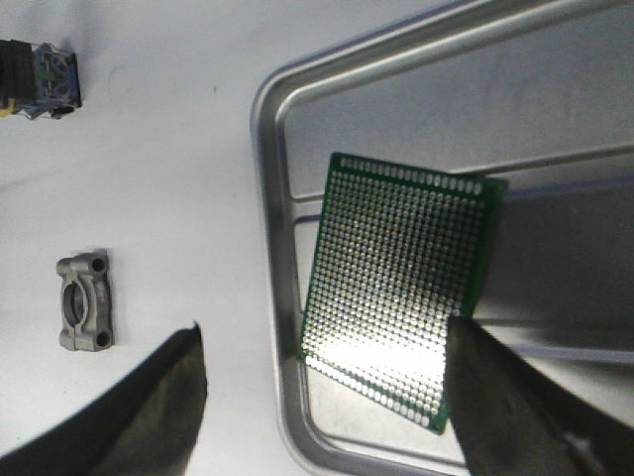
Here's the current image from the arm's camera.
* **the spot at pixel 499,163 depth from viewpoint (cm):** 13.9
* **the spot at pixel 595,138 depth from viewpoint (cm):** 12.4
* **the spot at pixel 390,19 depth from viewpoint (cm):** 15.9
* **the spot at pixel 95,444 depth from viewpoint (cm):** 7.0
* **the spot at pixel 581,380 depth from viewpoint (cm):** 12.9
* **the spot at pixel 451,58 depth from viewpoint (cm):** 14.6
